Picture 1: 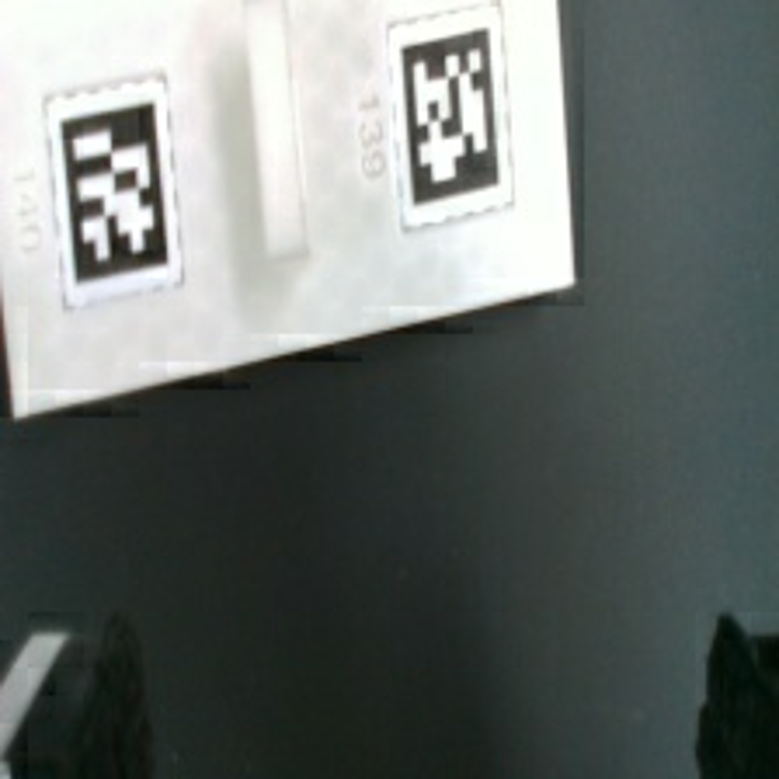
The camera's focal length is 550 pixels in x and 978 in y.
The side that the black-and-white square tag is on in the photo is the left.
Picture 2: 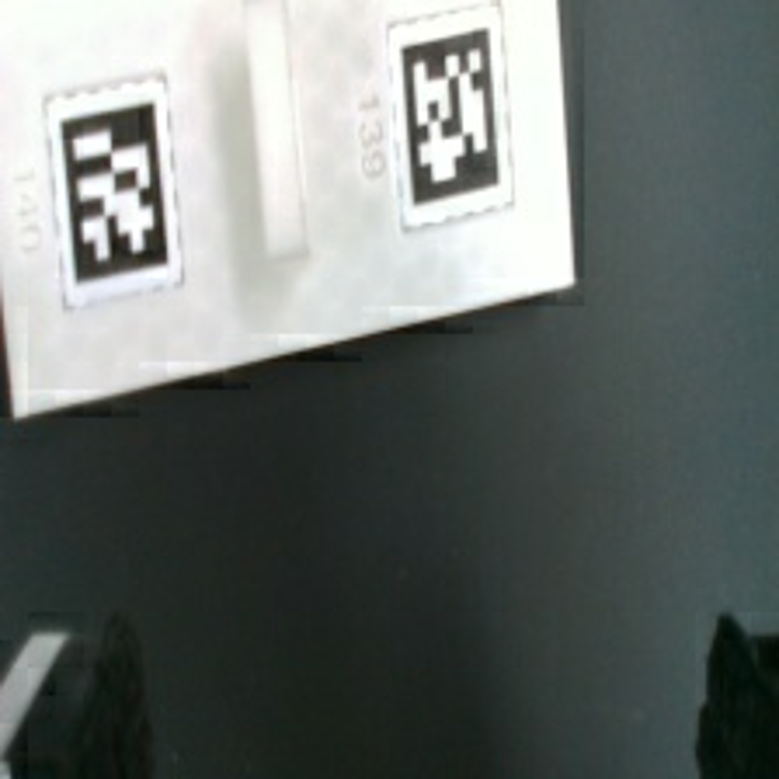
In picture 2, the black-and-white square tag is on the left.
